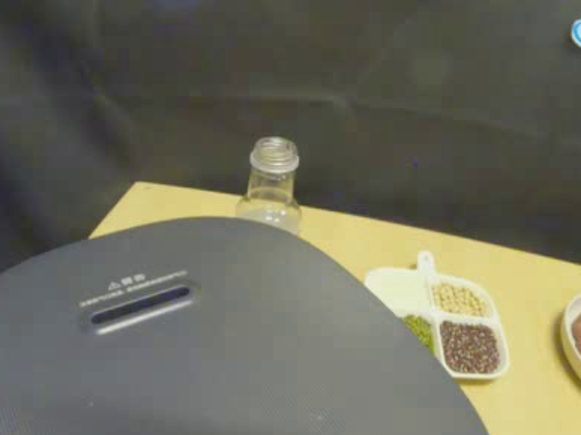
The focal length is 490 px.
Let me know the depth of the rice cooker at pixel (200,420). ~15.0 centimetres.
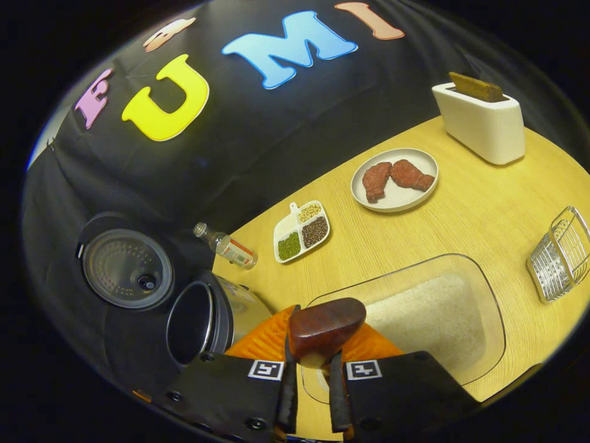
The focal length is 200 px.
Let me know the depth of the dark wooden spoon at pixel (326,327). ~6.9 centimetres.
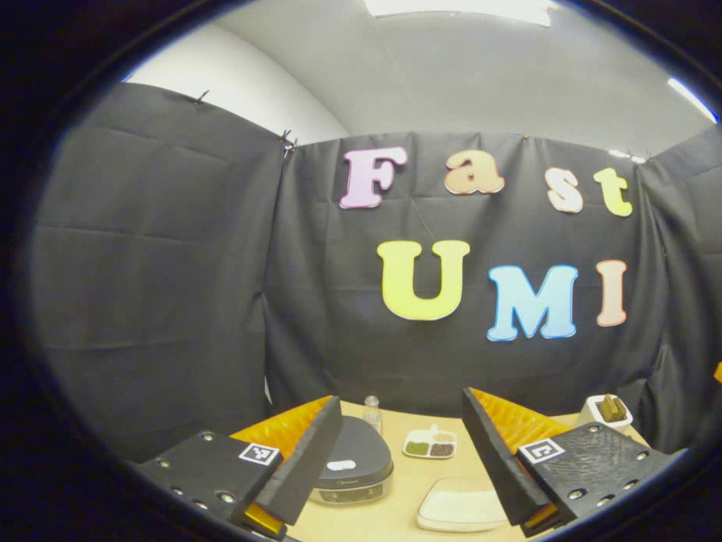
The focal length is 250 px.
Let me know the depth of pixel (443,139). ~96.2 centimetres.
